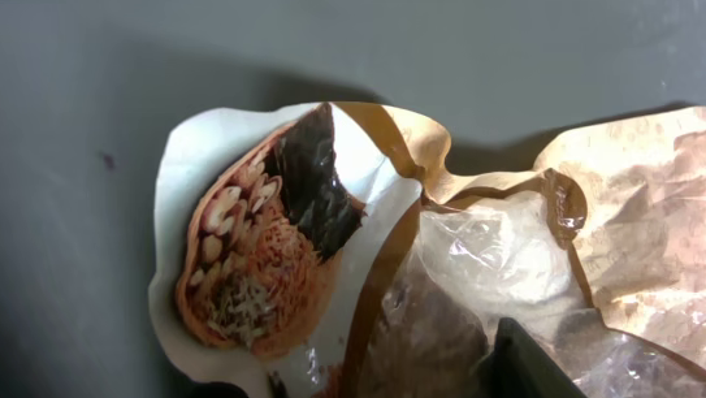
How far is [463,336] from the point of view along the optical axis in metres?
0.089

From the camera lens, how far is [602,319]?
4.90 inches

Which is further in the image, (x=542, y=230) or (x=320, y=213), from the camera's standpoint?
(x=542, y=230)

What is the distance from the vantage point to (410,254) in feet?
0.304

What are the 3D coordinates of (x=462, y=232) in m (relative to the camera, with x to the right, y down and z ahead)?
(0.029, 0.009, 0.110)

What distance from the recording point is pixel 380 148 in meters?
0.101

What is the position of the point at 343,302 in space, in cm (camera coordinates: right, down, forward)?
(-0.2, 2.1, 8.7)

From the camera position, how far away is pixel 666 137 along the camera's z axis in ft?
0.454

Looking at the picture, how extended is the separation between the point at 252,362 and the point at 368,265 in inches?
1.16

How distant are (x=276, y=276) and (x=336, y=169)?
27mm

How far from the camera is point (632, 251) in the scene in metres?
0.132

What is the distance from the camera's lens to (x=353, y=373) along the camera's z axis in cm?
8.3

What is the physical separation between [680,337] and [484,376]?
92 mm

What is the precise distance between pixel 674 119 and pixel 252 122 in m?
0.142

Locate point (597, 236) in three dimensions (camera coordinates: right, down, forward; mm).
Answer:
(78, 12, 130)

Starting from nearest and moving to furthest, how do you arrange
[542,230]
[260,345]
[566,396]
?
1. [566,396]
2. [260,345]
3. [542,230]

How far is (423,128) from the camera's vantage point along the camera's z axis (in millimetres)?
108

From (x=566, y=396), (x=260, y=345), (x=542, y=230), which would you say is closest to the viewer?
(x=566, y=396)

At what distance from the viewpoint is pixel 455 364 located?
0.287ft

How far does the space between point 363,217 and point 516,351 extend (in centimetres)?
4.1

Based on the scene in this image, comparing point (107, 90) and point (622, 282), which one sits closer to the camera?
point (107, 90)

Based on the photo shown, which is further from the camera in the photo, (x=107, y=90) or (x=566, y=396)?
(x=107, y=90)
